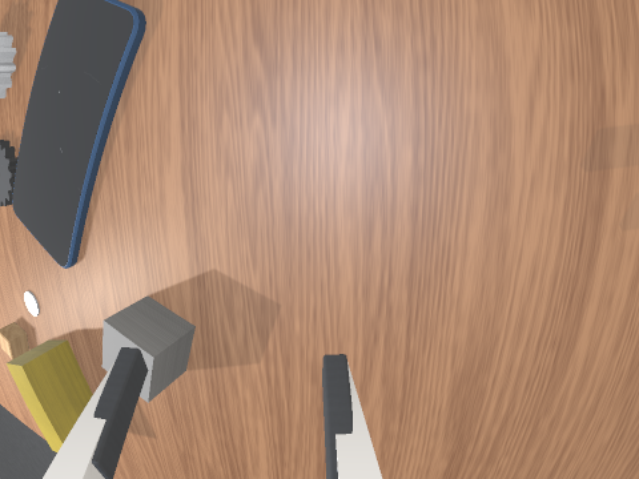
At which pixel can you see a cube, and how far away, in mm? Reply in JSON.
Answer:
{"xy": [13, 339], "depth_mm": 255}

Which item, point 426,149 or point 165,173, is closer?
point 426,149

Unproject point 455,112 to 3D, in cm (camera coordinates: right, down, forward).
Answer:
(4.7, -4.3, 12.5)

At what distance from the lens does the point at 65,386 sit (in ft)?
0.757

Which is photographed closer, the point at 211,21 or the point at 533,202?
the point at 533,202

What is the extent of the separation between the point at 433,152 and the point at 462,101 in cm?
2.1

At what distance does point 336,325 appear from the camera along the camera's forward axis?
6.39 inches

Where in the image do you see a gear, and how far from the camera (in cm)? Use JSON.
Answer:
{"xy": [1, 170], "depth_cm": 21.2}

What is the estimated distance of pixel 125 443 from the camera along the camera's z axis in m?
0.255

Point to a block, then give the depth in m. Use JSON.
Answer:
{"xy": [155, 341], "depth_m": 0.169}

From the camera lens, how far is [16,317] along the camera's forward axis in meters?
0.270

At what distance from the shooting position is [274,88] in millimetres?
144

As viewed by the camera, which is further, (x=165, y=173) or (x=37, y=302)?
(x=37, y=302)

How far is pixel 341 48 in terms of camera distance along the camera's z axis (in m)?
0.132

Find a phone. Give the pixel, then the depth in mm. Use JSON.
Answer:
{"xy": [72, 119], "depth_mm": 174}

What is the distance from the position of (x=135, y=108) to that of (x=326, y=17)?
0.101m

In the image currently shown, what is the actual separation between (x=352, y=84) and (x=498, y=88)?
52 mm

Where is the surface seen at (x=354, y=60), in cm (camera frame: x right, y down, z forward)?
(1.3, -6.4, 13.2)

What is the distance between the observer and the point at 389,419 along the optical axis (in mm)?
166

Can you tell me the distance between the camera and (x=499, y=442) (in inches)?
5.93

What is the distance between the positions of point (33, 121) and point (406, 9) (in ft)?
0.700

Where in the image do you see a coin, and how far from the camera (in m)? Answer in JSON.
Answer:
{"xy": [32, 304], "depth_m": 0.247}
